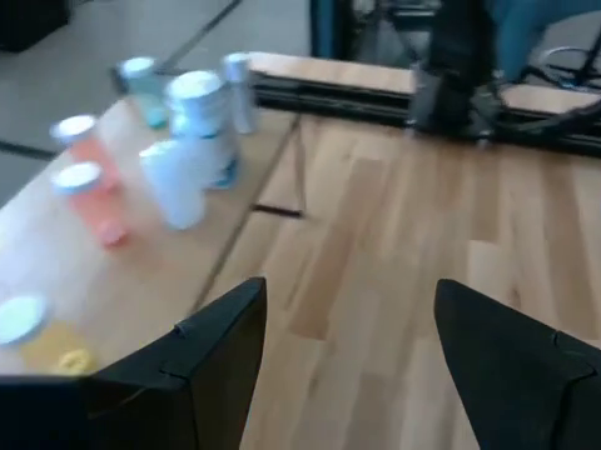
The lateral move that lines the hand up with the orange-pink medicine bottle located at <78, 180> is 17 cm left.
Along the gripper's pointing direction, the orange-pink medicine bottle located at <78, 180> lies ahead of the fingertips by 16 cm.
